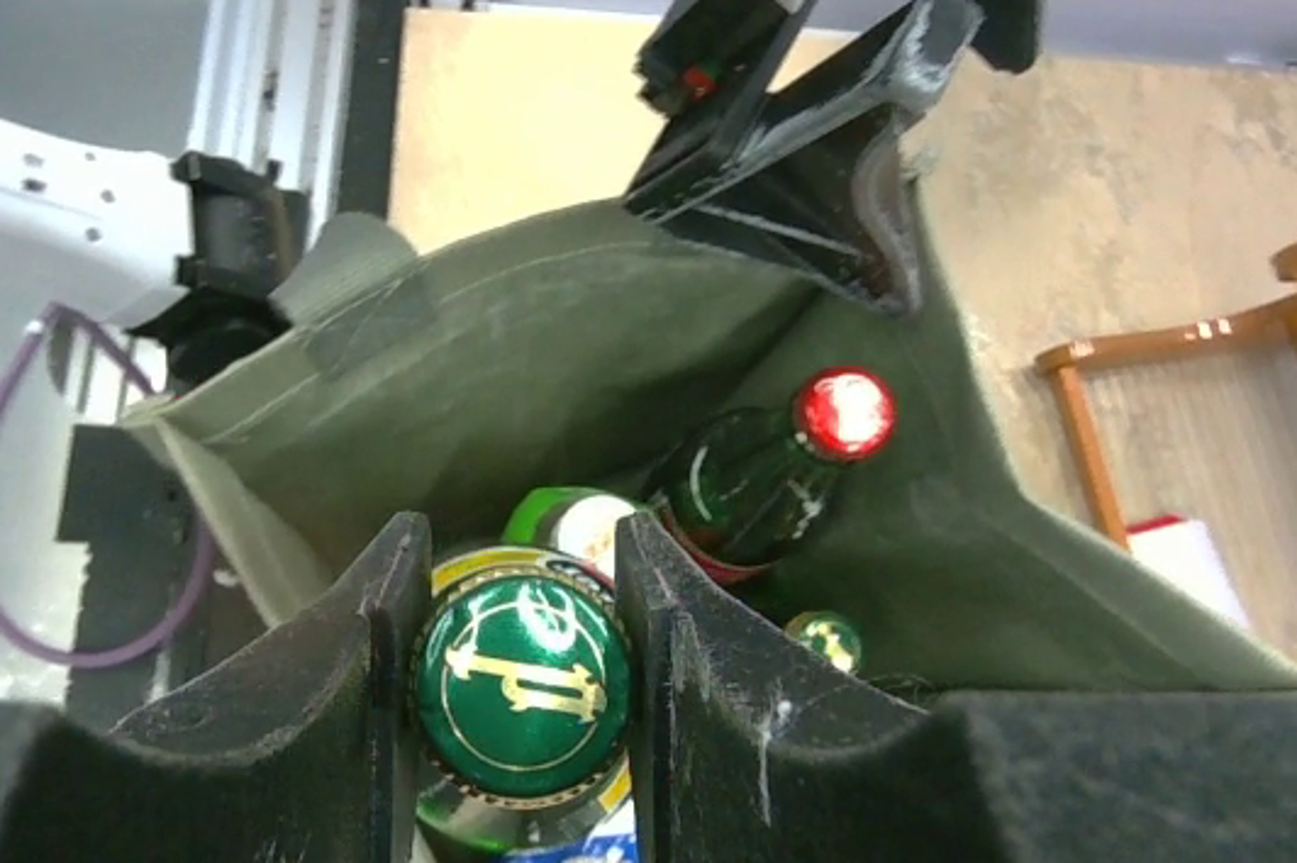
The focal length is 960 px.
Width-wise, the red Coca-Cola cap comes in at 3 centimeters.
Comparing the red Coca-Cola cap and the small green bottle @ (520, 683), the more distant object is the red Coca-Cola cap.
